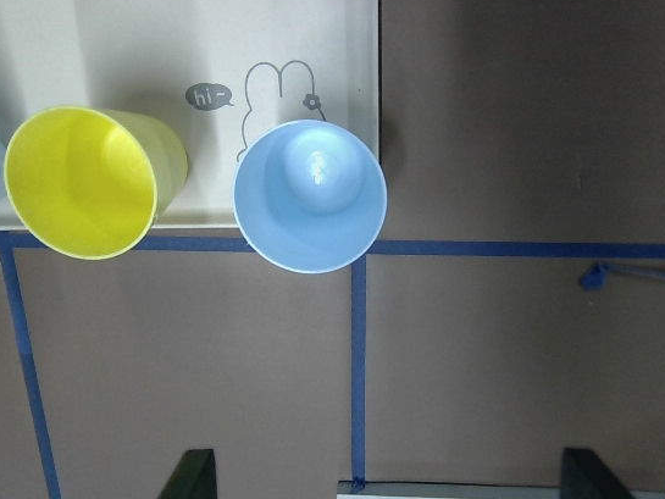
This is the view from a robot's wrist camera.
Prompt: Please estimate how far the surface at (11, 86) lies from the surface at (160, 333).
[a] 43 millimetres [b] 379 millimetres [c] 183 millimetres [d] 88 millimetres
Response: c

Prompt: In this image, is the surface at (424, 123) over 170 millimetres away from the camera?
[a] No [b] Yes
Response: b

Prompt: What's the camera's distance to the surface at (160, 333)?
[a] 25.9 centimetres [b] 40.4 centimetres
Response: b

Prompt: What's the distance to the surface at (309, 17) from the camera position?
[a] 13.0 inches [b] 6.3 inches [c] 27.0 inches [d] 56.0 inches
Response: a

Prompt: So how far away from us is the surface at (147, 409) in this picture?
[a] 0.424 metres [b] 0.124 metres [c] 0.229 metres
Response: a

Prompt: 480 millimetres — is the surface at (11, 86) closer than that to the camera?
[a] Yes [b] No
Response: a

